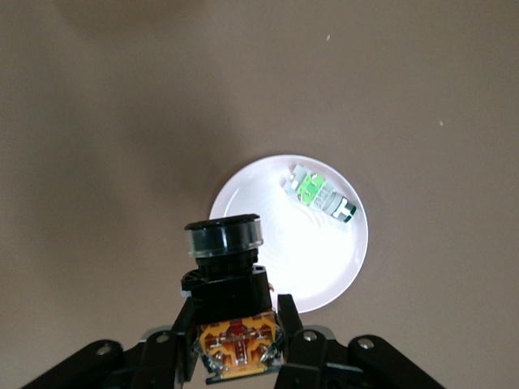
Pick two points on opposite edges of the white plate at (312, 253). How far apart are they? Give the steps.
Actual span ≈ 18.7 cm
Edges: (253, 163), (344, 290)
Span in the image = √((344 - 253)² + (290 - 163)²) = 156 px
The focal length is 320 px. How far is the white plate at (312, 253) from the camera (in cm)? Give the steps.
Depth = focal length · actual span / span in the image = 320 · 18.7 / 156 = 38.4 cm
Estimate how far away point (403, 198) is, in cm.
37.9
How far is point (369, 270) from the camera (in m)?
0.38
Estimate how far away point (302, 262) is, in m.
0.38
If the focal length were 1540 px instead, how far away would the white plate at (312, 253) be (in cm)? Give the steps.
Depth = focal length · actual span / span in the image = 1540 · 18.7 / 156 = 184.6 cm
